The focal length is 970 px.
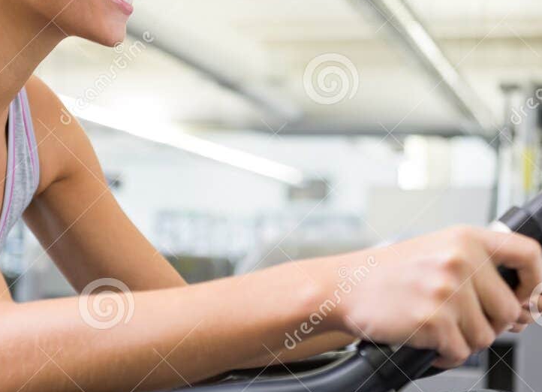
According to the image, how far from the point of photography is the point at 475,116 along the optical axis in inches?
433

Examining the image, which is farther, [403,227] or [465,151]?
[465,151]

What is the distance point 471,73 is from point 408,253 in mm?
12018

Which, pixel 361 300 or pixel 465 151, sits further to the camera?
pixel 465 151

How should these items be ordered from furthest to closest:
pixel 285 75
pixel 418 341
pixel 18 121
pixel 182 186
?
pixel 182 186
pixel 285 75
pixel 18 121
pixel 418 341

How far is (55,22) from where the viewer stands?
865 mm

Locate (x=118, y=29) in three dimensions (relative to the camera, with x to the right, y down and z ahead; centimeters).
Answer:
(-13, -15, 85)

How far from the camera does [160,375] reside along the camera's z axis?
0.58 metres

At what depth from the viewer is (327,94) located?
11805 mm

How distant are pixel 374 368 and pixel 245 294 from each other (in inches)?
3.4

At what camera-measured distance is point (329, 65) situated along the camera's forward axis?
38.7 feet

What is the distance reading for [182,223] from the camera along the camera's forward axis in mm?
12150

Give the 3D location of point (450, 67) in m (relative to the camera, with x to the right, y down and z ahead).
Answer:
(1.47, -1.05, 8.07)

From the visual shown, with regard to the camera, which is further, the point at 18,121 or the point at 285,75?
the point at 285,75

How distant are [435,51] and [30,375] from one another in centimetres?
701

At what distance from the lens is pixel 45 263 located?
4609 millimetres

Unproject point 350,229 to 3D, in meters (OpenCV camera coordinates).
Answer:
(0.77, 0.33, 9.60)

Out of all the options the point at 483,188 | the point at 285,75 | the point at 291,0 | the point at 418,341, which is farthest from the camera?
the point at 285,75

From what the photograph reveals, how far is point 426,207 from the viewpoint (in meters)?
5.24

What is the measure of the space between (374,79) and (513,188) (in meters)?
7.05

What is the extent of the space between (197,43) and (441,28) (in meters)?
3.13

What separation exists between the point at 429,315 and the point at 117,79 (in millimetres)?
11694

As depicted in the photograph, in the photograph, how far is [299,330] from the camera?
0.57 m
